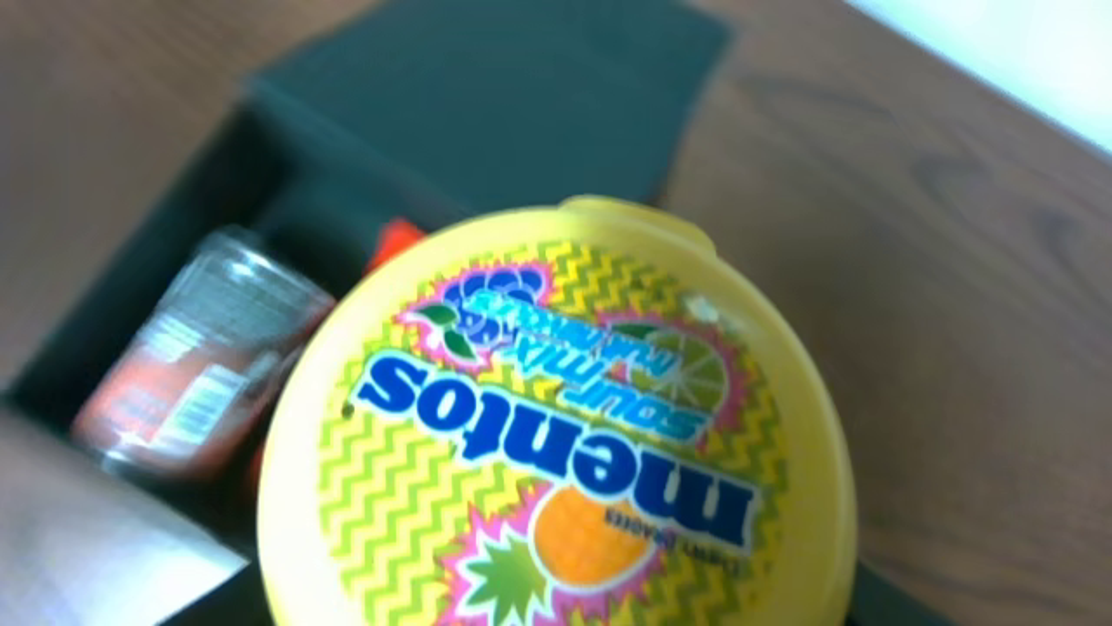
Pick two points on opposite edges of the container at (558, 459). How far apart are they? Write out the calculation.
Physical size ≈ 6.6 cm
Edges: (277, 409), (835, 411)
Apparent size = √((835 - 277)² + (411 - 409)²) = 558 px
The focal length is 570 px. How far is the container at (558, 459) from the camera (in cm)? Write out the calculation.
Distance from the camera = focal length × physical size / apparent size = 570 × 6.6 / 558 = 6.7 cm
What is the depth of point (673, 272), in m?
0.075
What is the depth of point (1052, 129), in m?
0.411
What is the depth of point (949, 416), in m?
0.360
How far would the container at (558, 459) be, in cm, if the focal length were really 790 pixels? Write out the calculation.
Distance from the camera = focal length × physical size / apparent size = 790 × 6.6 / 558 = 9.3 cm
